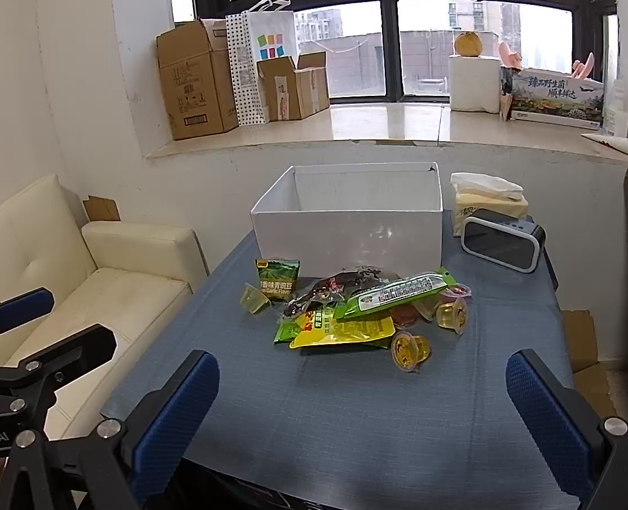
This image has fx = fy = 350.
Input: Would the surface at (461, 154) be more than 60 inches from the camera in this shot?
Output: Nope
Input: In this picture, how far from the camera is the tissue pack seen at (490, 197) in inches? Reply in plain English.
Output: That's 21.1 inches.
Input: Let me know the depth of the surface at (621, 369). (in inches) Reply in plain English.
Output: Around 31.4 inches.
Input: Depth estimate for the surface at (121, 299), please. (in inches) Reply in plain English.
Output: Around 41.1 inches.
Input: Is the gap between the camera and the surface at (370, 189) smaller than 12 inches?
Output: Nope
